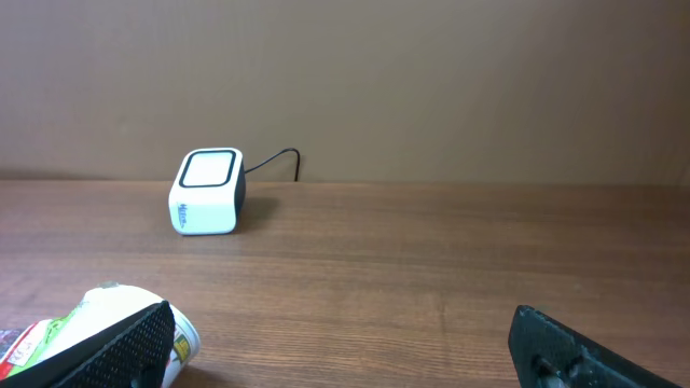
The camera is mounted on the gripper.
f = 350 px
What's the lateral misalignment of the cup seen at (108, 313) relative to the jaws (mm)? Use signs: + is left. 160
Going 140mm along the direction the fingers point: short of the cup seen at (108, 313) still? True or false? False.
